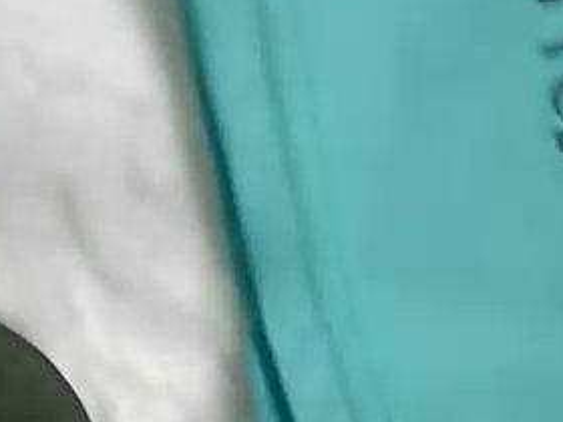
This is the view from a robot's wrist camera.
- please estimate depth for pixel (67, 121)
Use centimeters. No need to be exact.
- about 17cm
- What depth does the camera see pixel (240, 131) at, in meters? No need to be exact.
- about 0.17m
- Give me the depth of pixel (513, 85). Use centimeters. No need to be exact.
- about 17cm
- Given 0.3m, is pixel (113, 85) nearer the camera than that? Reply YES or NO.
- YES
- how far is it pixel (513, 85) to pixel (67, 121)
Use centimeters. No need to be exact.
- about 8cm
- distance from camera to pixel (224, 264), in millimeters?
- about 178mm
